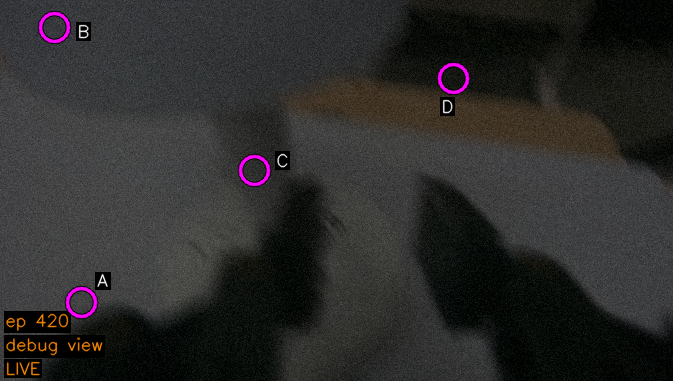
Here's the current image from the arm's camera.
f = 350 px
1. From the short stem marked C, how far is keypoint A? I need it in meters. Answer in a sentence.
A straight line from the short stem marked C to keypoint A would be 0.15 m long.
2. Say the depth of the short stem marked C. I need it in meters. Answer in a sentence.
Measured from the camera, the short stem marked C is 0.11 m away.
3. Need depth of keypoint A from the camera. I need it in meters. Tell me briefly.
Measured from the camera, keypoint A is 0.18 m away.
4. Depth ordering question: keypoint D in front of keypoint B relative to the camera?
No.
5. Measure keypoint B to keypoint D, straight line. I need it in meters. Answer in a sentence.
As the crow flies, keypoint B to keypoint D is 1.87 m.
